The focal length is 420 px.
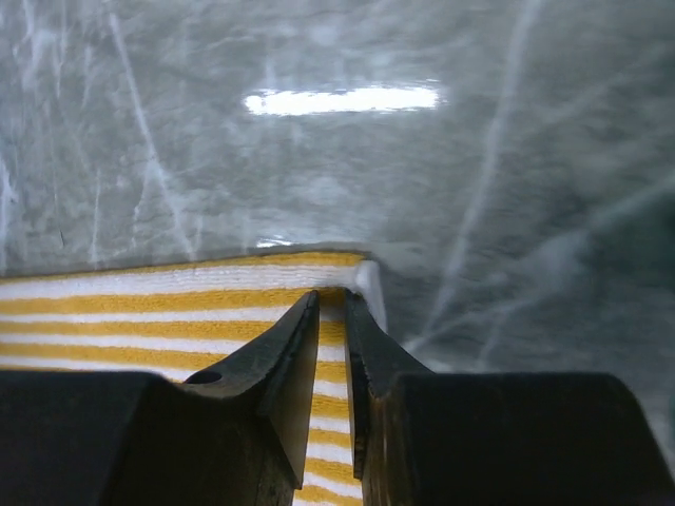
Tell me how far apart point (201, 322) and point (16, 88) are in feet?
0.462

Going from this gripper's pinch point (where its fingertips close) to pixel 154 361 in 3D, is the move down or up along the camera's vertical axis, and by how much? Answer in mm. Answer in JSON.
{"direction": "down", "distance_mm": 35}

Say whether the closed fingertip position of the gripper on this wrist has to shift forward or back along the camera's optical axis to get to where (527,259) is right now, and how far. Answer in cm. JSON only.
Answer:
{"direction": "back", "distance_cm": 2.6}

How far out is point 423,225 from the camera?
0.435ft

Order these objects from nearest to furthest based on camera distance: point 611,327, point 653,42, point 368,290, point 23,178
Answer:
point 653,42, point 611,327, point 368,290, point 23,178

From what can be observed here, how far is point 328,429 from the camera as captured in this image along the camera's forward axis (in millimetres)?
165

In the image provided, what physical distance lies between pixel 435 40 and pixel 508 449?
0.367 ft

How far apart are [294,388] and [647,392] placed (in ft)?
0.346

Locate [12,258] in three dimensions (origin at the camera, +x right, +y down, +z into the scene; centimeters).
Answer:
(-19.6, 0.5, 24.1)

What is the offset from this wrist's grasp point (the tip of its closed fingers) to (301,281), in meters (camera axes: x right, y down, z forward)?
(-0.011, -0.007, 0.004)

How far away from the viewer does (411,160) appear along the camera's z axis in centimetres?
12.8

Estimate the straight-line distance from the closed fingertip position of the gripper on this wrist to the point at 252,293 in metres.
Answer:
0.034

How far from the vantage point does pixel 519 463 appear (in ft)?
0.097

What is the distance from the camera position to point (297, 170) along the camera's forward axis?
5.70 inches

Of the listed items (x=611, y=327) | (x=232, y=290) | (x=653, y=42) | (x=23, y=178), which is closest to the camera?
(x=653, y=42)

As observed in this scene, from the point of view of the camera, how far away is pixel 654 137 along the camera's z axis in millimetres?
101

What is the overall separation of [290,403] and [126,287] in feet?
0.471

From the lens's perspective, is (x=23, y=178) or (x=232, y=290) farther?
(x=23, y=178)

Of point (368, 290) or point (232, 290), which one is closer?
point (368, 290)

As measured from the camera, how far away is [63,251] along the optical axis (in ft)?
0.713

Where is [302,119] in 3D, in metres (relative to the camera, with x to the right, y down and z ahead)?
(-0.015, -0.044, 0.138)

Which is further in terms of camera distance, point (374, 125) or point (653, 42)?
point (374, 125)

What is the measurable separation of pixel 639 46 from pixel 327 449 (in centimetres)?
16.6

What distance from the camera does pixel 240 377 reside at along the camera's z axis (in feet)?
0.247

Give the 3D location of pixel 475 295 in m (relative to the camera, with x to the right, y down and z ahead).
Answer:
(0.041, 0.014, 0.133)

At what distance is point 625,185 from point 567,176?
0.014 meters

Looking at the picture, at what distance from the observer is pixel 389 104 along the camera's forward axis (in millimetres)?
125
